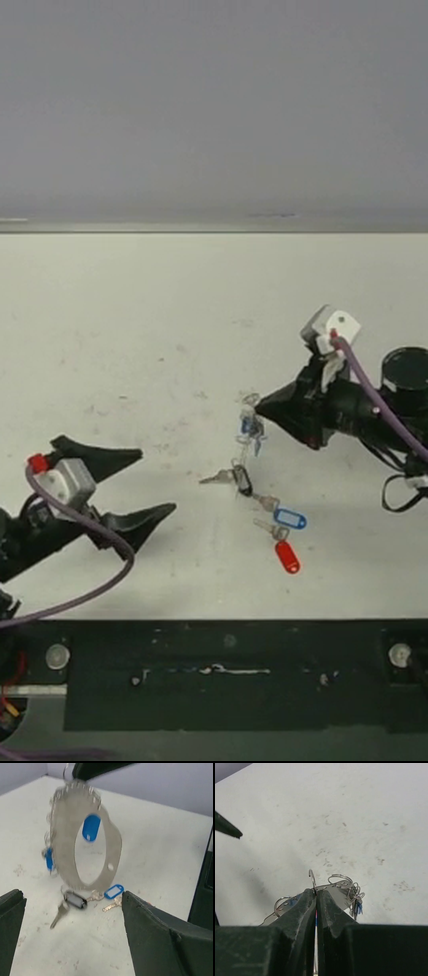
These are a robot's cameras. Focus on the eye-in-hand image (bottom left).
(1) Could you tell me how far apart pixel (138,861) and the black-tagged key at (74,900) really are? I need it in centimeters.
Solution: 19.6 cm
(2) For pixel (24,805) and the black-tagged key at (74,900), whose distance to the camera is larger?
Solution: Pixel (24,805)
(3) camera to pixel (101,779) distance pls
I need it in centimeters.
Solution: 80.5 cm
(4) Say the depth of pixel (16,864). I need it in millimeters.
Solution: 421 mm
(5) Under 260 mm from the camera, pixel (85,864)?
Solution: No
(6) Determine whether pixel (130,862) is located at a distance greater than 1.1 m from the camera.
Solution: No
